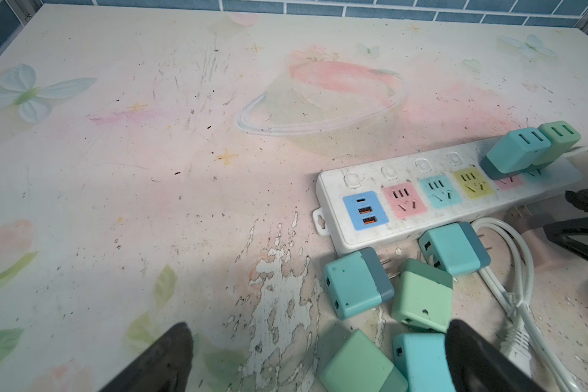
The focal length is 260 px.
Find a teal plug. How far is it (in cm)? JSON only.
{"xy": [355, 277], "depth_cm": 21.0}
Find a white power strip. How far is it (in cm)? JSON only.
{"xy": [386, 200], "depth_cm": 25.2}
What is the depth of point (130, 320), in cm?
20.2
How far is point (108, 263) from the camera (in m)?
0.223
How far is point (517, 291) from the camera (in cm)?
23.3
